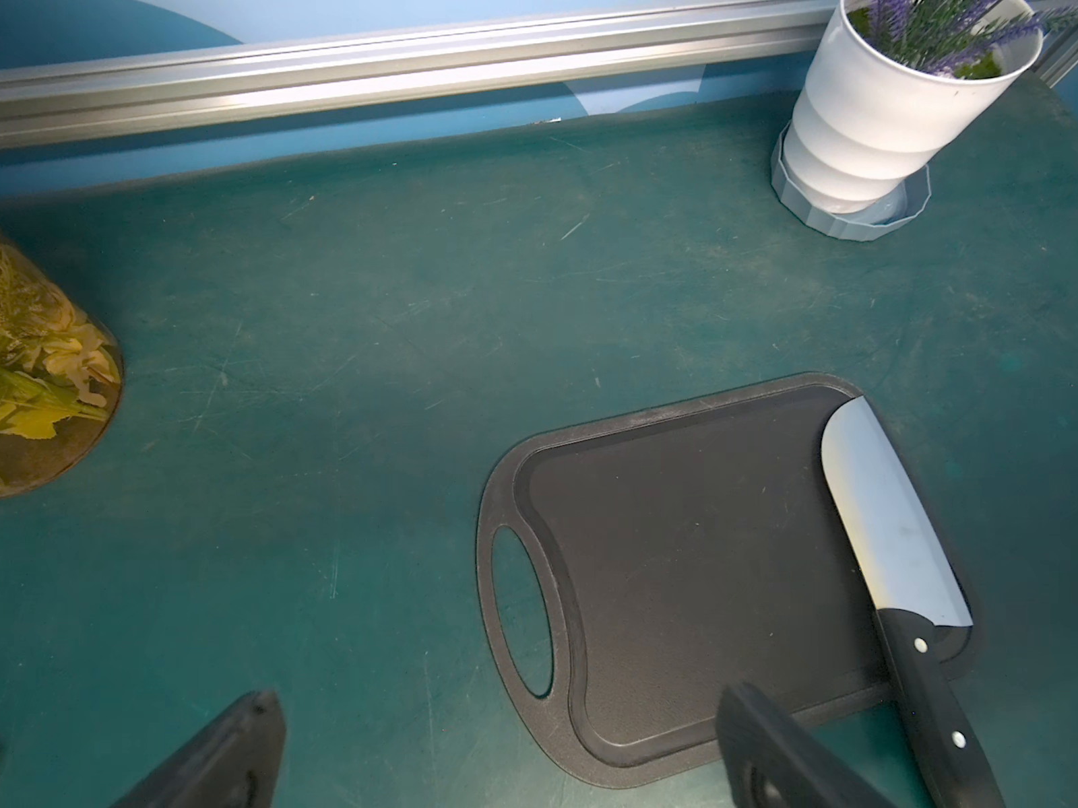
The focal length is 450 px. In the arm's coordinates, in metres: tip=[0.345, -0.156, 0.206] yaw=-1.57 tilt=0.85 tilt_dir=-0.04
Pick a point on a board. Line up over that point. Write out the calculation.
Board: at (688, 559)
Spot straight below the gripper: (486, 644)
Error right in the picture ≈ 0.129 m
Error up in the picture ≈ 0.047 m
Picture right, in the arm's axes = (cos(yaw), sin(yaw)) = (cos(-1.57), sin(-1.57)) = (0.001, -1.000)
Picture up, in the arm's axes = (-sin(yaw), cos(yaw)) = (1.000, 0.001)
Move = error right × picture right + error up × picture up = 0.129 × (0.001, -1.000) + 0.047 × (1.000, 0.001) = (0.047, -0.129) m
Target = tip + move = (0.345, -0.156) + (0.047, -0.129) = (0.392, -0.285) m
Distance to move = √(0.047² + (-0.129)²) = 0.137 m
Already lined up (within 0.02 m)? 0.137 ≥ 0.02, so no
